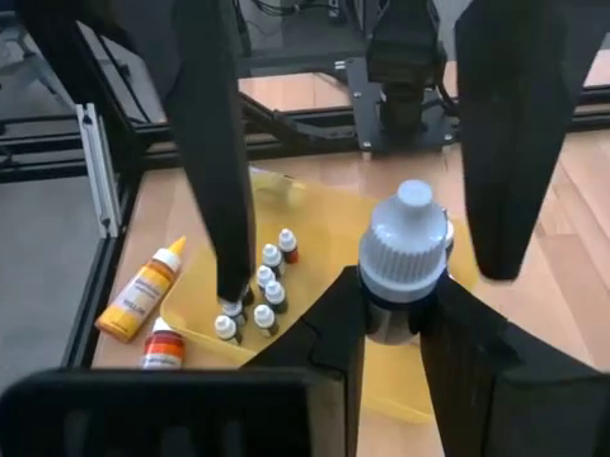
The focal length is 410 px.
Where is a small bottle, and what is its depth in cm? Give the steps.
Position in the image: (163, 357)
Edge pixels: (145, 343), (183, 343)
Size in pixels = 183 - 145 = 38 px
True size ≈ 3.2 cm
Depth = focal length * true size / size in pixels = 410 * 3.2 / 38 = 34.5 cm
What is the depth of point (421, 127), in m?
0.543
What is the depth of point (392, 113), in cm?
52.5
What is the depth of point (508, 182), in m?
0.081
